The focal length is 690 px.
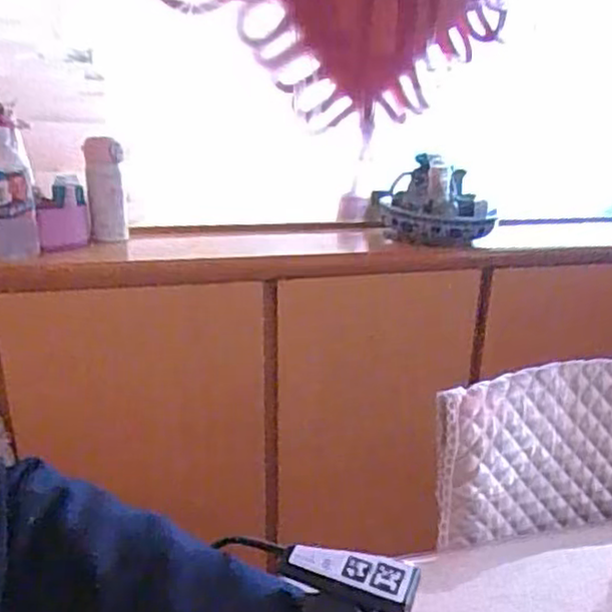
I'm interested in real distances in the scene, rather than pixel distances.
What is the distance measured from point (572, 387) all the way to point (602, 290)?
2.634 feet

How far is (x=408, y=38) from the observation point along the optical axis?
64.74 inches

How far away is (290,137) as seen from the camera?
1.542m

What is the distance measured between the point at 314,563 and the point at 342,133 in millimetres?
1306

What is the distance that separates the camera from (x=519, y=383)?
2.408 ft

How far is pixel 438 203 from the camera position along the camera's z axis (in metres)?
1.384

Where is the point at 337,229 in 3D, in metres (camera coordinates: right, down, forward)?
(0.076, -0.166, 1.591)

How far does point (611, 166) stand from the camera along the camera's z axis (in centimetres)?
176.8

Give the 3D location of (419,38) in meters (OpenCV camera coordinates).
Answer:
(0.268, -0.608, 1.654)

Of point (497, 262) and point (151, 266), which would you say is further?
point (497, 262)

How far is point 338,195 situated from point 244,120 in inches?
9.95

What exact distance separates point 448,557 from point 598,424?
0.266 m

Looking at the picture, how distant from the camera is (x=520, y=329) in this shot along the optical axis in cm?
152.4

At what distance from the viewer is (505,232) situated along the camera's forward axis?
1.693 meters

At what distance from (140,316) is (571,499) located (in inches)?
30.50

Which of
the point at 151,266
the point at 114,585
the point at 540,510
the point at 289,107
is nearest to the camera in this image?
the point at 114,585

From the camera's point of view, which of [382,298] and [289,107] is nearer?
[382,298]

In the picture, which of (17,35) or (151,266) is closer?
(151,266)

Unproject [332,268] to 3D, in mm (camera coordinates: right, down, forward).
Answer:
(54, -67, 1335)

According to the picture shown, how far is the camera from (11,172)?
3.883 ft

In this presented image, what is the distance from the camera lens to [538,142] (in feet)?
5.592

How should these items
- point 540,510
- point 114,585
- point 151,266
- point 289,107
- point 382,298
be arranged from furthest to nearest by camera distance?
1. point 289,107
2. point 382,298
3. point 151,266
4. point 540,510
5. point 114,585

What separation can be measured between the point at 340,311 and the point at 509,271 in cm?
39.8
